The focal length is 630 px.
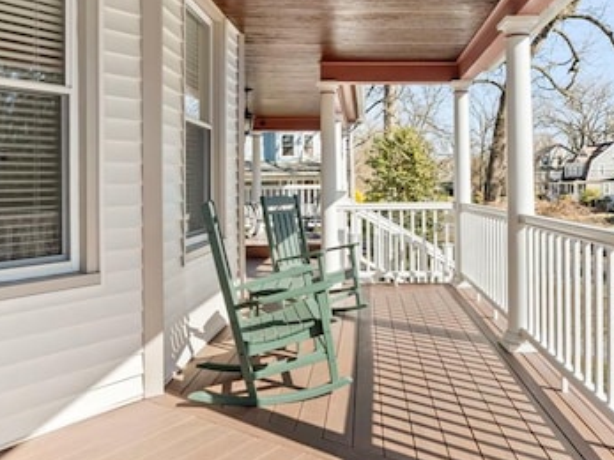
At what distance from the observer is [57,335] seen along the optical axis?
306 centimetres

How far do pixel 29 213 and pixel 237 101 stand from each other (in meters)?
2.97

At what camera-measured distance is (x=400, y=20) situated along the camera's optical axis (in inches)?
200

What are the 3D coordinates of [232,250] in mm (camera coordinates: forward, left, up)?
(5636, 638, -170)

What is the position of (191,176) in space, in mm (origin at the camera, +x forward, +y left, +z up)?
(4566, 807, 389)

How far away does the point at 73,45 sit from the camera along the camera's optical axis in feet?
10.3

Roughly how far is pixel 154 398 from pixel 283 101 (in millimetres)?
7830

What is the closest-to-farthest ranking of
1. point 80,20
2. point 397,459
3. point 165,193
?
1. point 397,459
2. point 80,20
3. point 165,193

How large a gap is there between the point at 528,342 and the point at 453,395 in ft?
3.47

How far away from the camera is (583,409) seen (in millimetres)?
3164

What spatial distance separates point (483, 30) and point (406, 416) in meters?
3.48

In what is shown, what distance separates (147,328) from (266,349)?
68 centimetres

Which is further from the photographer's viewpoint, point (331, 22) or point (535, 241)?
point (331, 22)

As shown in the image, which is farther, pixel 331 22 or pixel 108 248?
pixel 331 22

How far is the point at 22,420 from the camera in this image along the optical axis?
2.94 metres

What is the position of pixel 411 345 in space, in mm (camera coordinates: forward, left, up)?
(4427, -734, -802)

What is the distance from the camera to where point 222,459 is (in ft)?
8.85

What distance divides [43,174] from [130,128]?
0.51 metres

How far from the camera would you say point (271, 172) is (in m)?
18.3

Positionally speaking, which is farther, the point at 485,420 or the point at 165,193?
the point at 165,193

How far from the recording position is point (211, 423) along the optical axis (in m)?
3.10

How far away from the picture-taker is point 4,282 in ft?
9.46

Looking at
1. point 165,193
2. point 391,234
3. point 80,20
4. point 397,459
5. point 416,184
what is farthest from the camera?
point 416,184
